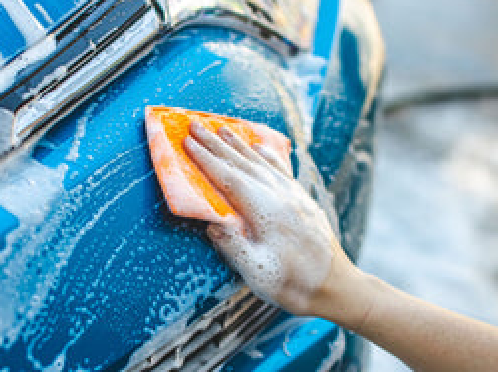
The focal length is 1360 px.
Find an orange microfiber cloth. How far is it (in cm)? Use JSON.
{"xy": [186, 172], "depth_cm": 104.0}
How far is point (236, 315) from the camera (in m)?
1.07
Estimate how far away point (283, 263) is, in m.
1.05
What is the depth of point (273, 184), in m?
1.07
